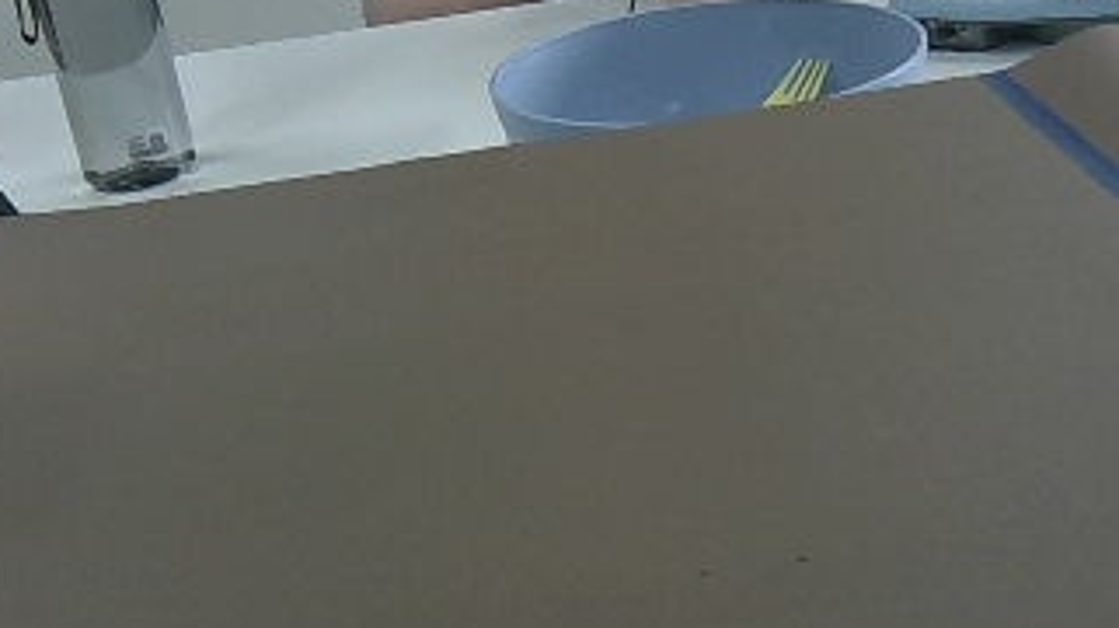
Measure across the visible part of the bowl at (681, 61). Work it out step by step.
Real span: about 19.4 cm
Opposite edges: (494, 93), (913, 24)
Apparent span = sqrt((913 - 494)^2 + (93 - 24)^2) = 425 px
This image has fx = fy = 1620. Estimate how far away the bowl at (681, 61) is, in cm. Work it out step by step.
Distance from the camera = focal length * real span / apparent span = 1620 * 19.4 / 425 = 73.9 cm
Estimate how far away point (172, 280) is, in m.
0.549
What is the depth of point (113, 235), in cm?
59.6
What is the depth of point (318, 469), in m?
0.418
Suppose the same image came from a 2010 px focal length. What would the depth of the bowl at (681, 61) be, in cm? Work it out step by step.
Distance from the camera = focal length * real span / apparent span = 2010 * 19.4 / 425 = 91.8 cm
